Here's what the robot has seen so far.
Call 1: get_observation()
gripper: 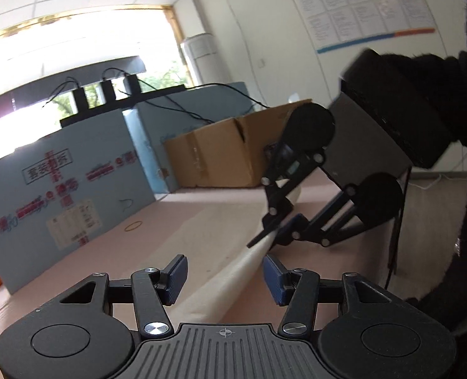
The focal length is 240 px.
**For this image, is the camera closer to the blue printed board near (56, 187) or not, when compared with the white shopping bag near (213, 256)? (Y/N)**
N

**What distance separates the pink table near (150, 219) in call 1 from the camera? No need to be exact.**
Its depth is about 51 centimetres.

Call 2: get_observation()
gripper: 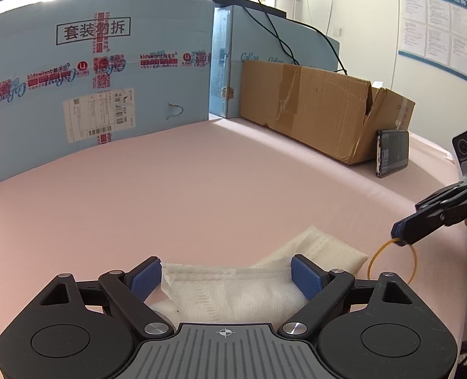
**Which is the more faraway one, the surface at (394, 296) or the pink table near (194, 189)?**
The more distant is the pink table near (194, 189).

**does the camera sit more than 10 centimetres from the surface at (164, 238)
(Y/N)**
Y

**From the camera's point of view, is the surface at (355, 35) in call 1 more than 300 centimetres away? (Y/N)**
N

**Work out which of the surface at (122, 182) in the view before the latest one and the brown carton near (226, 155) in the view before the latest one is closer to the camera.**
Going with the brown carton near (226, 155) in the view before the latest one.

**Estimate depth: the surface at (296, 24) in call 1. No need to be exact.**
179 centimetres or so.

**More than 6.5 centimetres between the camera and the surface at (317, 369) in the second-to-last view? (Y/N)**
N

